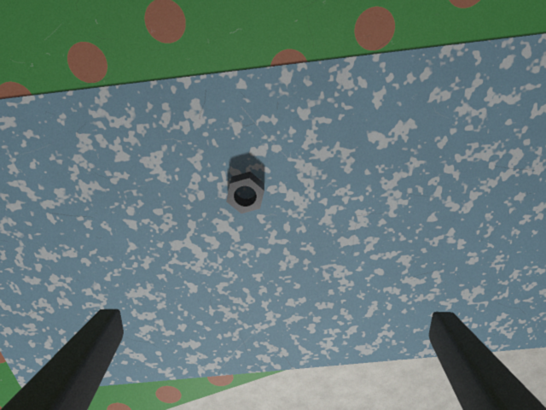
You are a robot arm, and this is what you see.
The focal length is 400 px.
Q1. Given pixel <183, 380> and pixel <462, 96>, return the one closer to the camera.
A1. pixel <462, 96>

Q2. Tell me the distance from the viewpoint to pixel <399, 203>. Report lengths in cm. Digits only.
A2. 31.2

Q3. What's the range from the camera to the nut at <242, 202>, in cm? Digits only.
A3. 30.3

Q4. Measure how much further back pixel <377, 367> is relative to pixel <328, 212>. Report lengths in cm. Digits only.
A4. 133.2

